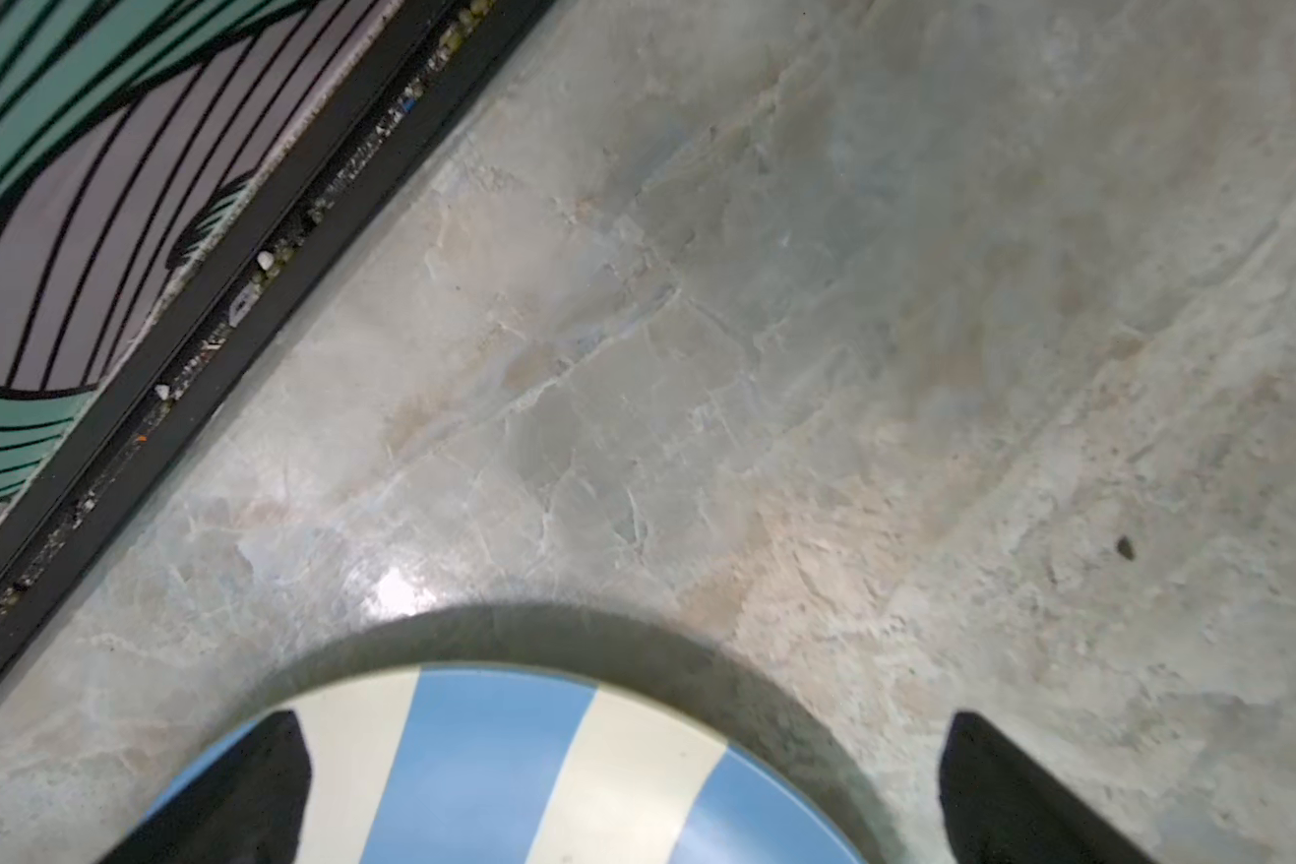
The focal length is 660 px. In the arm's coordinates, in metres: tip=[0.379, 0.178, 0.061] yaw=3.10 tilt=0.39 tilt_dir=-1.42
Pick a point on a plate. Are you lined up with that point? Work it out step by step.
Plate: pixel (520, 803)
Where the gripper would land: (641, 583)
Gap right in the image ≈ -0.028 m
Gap up in the image ≈ -0.048 m
Image right, in the arm's axes = (cos(yaw), sin(yaw)) = (cos(3.10), sin(3.10)) = (-0.999, 0.042)
Image up, in the arm's axes = (-sin(yaw), cos(yaw)) = (-0.042, -0.999)
Move = gap right × image right + gap up × image up = -0.028 × (-0.999, 0.042) + (-0.048) × (-0.042, -0.999) = (0.030, 0.047) m
Target = tip + move = (0.379, 0.178) + (0.030, 0.047) = (0.409, 0.225) m
Length of the move = √(0.030² + 0.047²) = 0.056 m
Lined up (within 0.02 m)? 0.056 ≥ 0.02, so no
